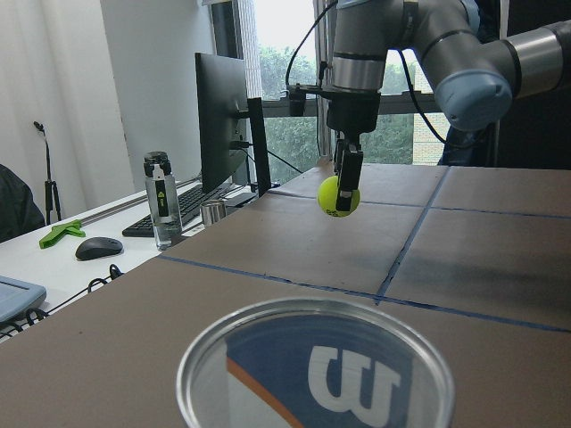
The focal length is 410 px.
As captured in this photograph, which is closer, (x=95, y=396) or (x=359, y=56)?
(x=95, y=396)

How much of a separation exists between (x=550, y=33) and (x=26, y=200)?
1498 millimetres

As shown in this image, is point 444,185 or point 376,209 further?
point 444,185

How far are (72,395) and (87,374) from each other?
1.18 inches

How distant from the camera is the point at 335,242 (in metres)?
0.745

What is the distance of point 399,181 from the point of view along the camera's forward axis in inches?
43.92

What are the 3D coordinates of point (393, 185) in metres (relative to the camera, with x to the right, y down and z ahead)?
(0.281, -0.082, 1.081)

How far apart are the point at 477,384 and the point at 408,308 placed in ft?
0.470

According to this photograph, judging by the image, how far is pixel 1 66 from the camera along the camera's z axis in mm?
2355

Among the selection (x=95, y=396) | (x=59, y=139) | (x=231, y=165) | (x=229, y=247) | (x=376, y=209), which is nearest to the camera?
(x=95, y=396)

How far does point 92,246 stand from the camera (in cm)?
101.1

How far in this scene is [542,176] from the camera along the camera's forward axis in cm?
105.4

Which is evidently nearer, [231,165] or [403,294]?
[403,294]

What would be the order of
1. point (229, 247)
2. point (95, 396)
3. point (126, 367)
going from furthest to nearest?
point (229, 247)
point (126, 367)
point (95, 396)

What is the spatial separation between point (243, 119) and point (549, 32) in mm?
918

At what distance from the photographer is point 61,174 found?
2495 millimetres

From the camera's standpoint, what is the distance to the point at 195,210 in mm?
1293

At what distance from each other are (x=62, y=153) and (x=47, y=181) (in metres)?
0.209

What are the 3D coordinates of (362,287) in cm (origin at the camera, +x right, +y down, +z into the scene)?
(10.8, 10.0, 58.4)

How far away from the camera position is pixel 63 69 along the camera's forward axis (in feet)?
7.633

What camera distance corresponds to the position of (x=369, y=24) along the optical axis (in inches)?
20.13

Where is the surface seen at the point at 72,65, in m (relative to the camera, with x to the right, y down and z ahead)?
(-1.180, -0.836, 2.292)

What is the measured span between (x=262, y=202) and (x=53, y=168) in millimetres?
1996
